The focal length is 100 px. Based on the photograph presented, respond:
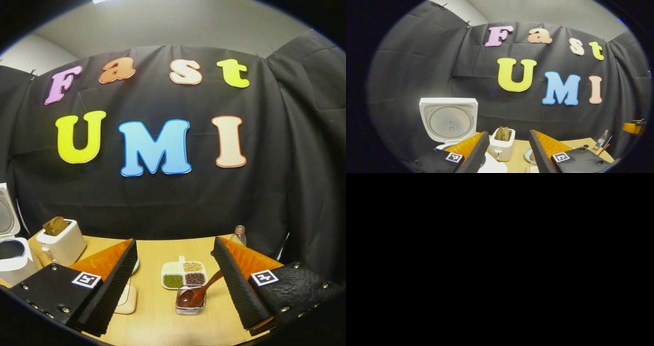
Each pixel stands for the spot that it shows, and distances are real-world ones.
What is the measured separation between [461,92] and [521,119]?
692 millimetres

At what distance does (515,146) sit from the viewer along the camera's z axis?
60.3 centimetres

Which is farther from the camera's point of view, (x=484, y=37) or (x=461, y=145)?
(x=484, y=37)

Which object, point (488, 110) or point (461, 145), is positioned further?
point (488, 110)

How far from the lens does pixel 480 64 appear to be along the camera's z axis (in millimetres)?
946

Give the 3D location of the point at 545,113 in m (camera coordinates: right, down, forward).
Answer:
(0.405, 0.262, 0.739)

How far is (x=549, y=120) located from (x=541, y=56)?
2.244 ft

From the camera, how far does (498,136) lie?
50.0 centimetres

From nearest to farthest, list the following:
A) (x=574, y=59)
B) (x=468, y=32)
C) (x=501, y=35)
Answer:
(x=574, y=59), (x=501, y=35), (x=468, y=32)

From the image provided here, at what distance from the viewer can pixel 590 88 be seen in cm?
60.7

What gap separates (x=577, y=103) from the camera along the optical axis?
64.6cm

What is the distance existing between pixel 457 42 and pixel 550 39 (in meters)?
1.063

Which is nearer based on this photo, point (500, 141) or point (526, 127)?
point (500, 141)

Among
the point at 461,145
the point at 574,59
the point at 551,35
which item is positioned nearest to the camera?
the point at 461,145

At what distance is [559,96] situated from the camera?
0.707 metres

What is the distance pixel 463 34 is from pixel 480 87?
86.9cm

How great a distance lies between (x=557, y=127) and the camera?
0.693 metres

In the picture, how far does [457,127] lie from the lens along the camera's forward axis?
1.265ft

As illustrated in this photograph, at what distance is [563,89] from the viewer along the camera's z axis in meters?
0.699

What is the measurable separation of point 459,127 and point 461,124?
0.022 meters

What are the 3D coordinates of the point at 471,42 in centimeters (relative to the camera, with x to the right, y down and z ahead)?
(-35.9, -62.0, 101.8)

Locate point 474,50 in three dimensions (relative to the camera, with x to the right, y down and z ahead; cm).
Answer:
(-28.9, -47.0, 98.7)

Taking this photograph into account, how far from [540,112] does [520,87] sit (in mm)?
312
